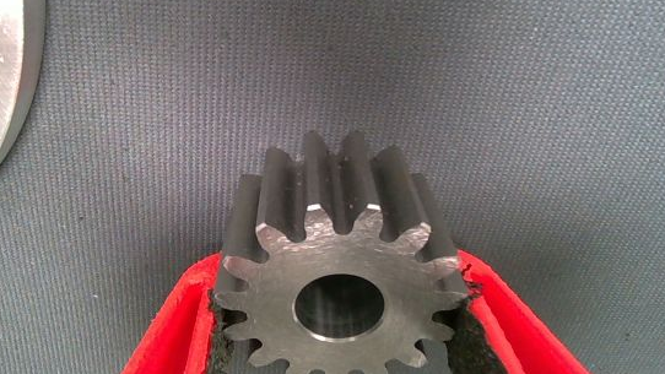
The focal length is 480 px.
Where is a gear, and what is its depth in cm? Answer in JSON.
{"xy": [339, 264], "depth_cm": 7.4}
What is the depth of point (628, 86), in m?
0.083
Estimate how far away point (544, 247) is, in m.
0.100
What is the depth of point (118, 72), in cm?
8.4
